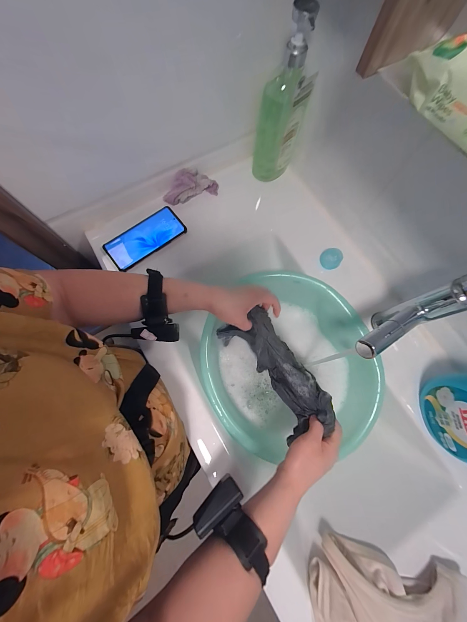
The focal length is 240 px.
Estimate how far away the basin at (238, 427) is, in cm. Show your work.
Edge pixels: (276, 270), (276, 464)
Real span across the line of sight ≈ 40.8 cm
Span in the image = 464 − 270 = 194 px
Distance = focal length × real span ÷ span in the image = 240 × 40.8 ÷ 194 = 50.5 cm
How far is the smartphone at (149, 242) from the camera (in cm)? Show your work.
Edge pixels: (111, 260), (177, 216)
Real span across the line of sight ≈ 17.0 cm
Span in the image = √((177 − 111)² + (260 − 216)²) = 79 px
Distance = focal length × real span ÷ span in the image = 240 × 17.0 ÷ 79 = 51.6 cm
